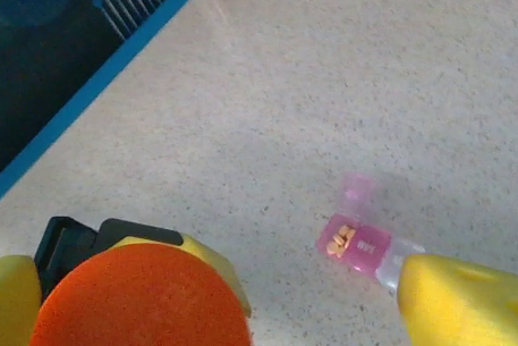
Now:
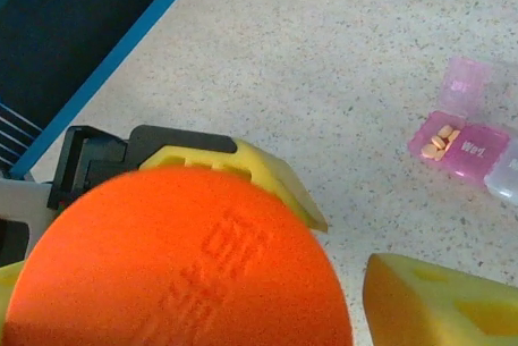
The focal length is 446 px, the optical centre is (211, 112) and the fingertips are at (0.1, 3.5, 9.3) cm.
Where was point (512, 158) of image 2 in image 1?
[394, 254]
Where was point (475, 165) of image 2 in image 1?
[368, 260]
